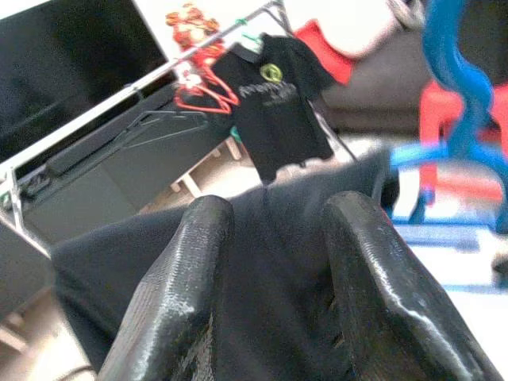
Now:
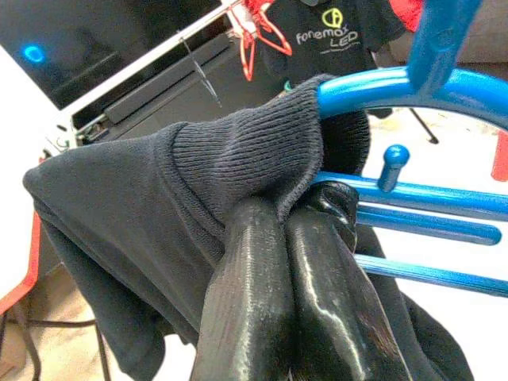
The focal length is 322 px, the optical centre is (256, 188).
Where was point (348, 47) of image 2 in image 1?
[288, 98]
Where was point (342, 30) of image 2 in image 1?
[281, 83]
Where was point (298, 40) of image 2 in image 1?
[241, 93]
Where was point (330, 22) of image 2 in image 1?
[269, 76]
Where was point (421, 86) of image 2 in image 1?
moved
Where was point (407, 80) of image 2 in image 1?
moved
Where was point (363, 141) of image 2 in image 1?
moved
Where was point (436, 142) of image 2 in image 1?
hidden
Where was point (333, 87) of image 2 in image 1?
moved
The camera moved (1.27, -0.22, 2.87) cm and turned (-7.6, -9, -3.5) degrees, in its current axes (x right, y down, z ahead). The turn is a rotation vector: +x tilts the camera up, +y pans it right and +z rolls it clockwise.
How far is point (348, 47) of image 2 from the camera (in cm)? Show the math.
Same point in image 1: (288, 98)
Lens distortion: small
Without the rotation = (288, 98) rotated by (7.6, 9, 3.5) degrees = (351, 50)
Shift in x = 351 - 348 = 3 px, too small to triangulate
Depth ~ 107.0 cm
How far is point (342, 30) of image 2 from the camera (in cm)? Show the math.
Same point in image 1: (281, 83)
Lens distortion: small
Without the rotation = (281, 83) rotated by (7.6, 9, 3.5) degrees = (344, 33)
Shift in y = 33 - 30 = 3 px, too small to triangulate
Depth ~ 103.8 cm
